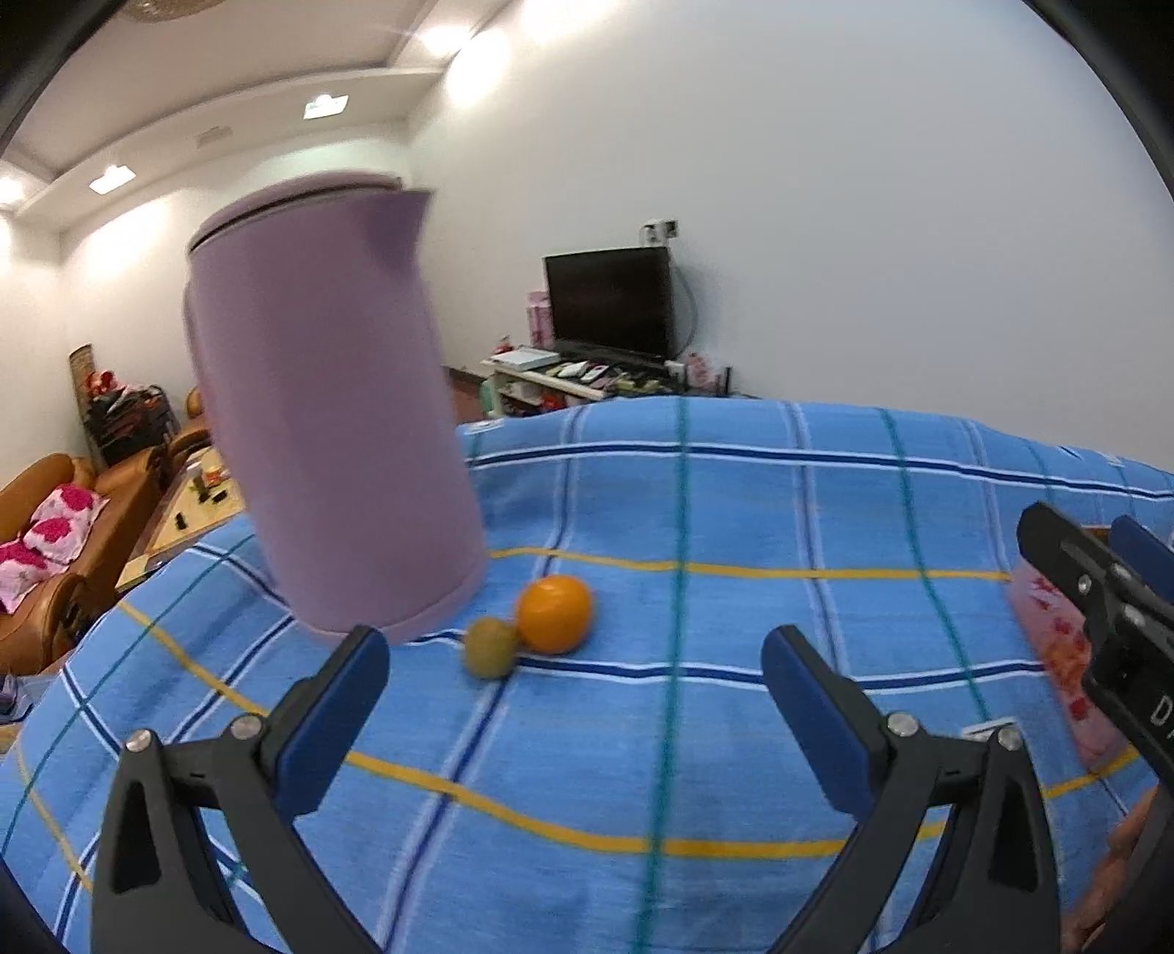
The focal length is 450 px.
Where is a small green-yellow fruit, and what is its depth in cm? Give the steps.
Position in the image: (490, 646)
Edges: (462, 644), (516, 653)
Apparent size = √((516 − 462)² + (653 − 644)²) = 55 px
True size ≈ 2.5 cm
Depth = focal length × true size ÷ apparent size = 450 × 2.5 ÷ 55 = 20.5 cm
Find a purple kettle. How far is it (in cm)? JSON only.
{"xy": [331, 412], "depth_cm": 16.6}
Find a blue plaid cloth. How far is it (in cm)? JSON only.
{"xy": [734, 514], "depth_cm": 25.8}
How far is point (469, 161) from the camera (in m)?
2.39
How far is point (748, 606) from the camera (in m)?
0.22
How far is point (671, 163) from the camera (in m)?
1.33
